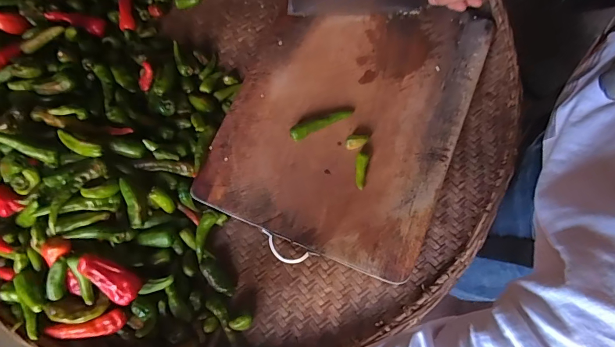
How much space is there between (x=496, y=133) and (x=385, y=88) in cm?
16.2

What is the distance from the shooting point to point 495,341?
169 mm

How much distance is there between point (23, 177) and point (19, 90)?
12.3cm

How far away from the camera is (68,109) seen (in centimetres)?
42.6

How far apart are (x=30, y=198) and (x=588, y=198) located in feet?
1.672

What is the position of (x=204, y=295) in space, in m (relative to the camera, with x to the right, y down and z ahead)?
(-0.127, 0.151, 0.440)

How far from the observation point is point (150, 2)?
1.757 feet

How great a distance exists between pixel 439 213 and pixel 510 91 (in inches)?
7.47

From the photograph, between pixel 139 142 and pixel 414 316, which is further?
pixel 139 142

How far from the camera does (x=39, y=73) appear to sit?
45.5cm

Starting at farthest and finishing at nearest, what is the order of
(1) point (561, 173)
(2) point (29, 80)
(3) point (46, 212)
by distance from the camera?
(2) point (29, 80) > (3) point (46, 212) > (1) point (561, 173)

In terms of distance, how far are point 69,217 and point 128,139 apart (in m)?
0.111

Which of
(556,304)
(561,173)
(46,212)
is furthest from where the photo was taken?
(46,212)

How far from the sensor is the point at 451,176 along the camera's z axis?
1.581 feet

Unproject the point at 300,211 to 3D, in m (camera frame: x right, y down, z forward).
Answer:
(-0.008, 0.047, 0.442)

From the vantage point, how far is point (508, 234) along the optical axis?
0.487 m

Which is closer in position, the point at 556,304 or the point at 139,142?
the point at 556,304

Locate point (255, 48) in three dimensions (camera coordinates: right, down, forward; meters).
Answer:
(-0.077, -0.185, 0.527)

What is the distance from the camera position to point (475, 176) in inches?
18.64

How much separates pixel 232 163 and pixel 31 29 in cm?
33.5

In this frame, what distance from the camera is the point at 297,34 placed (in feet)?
1.624

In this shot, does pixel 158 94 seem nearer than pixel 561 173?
No

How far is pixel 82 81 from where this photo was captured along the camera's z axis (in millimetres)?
462
